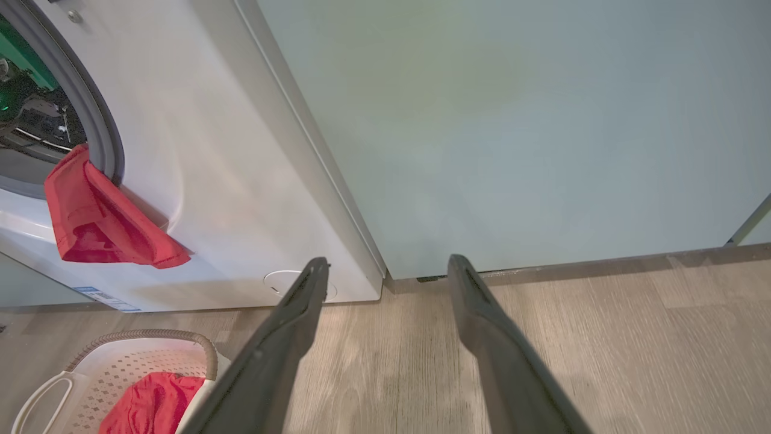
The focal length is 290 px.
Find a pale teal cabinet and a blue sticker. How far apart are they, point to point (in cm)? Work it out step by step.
Pale teal cabinet: pixel (511, 120), depth: about 22.2 cm
Blue sticker: pixel (102, 297), depth: about 56.3 cm
Difference across the image: about 70.4 cm
Depth difference = 56.3 - 22.2 = 34.1 cm
Total distance = sqrt(difference across the image^2 + depth difference^2) = sqrt(70.4^2 + 34.1^2) = 78.2 cm
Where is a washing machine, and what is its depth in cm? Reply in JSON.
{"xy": [228, 169], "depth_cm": 26.9}
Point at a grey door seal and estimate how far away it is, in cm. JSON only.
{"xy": [103, 120], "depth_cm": 25.9}
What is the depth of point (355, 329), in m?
0.483
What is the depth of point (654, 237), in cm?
32.6
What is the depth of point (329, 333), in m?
0.492
